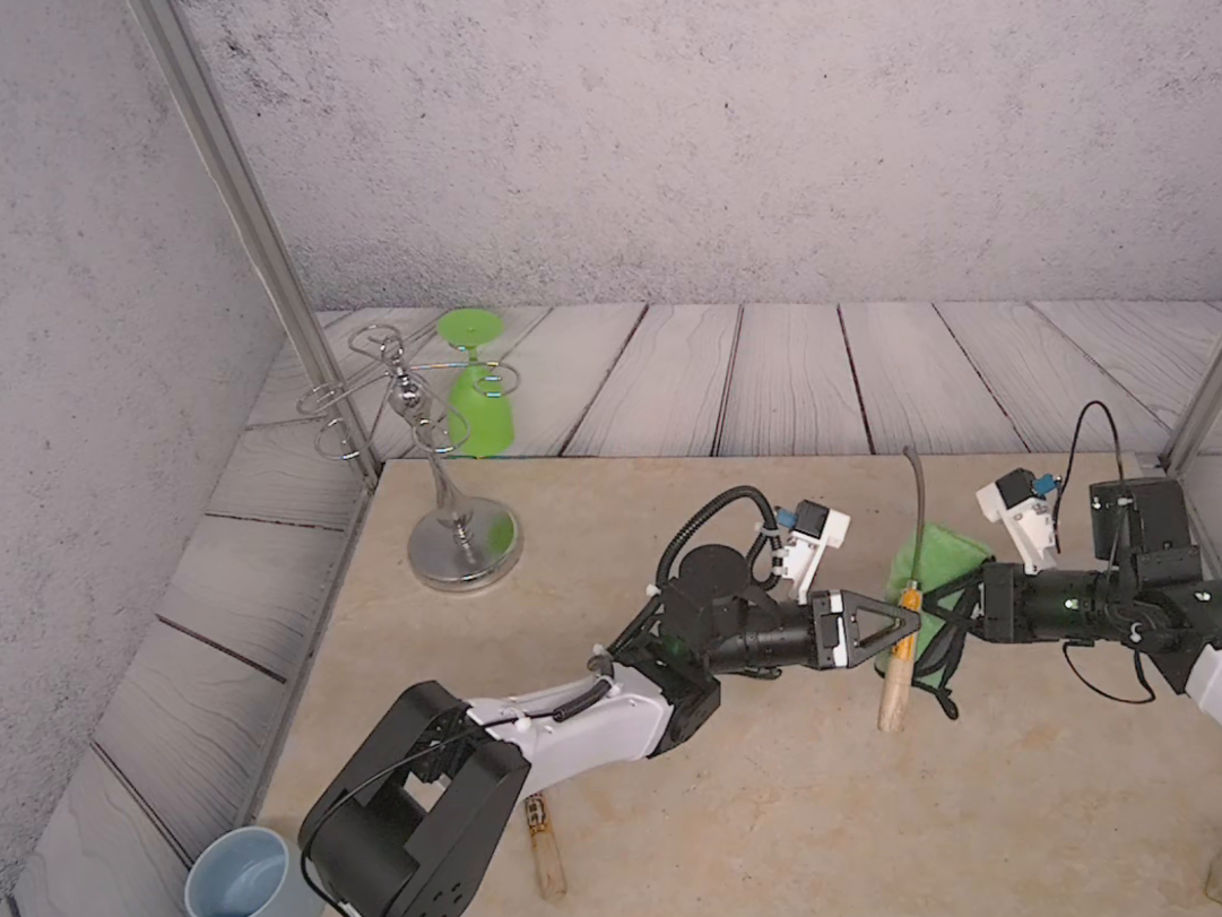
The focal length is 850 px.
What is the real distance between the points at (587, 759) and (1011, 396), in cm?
85.4
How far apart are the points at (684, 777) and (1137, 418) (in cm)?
82.3
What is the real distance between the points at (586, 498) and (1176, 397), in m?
0.841
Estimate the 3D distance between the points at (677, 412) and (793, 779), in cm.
53.8
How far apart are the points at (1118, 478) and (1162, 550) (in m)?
0.061
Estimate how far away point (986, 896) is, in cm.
84.7
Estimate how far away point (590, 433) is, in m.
1.240
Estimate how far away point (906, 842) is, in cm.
88.3
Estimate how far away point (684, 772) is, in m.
0.936
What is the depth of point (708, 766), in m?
0.939
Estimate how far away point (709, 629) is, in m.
0.675
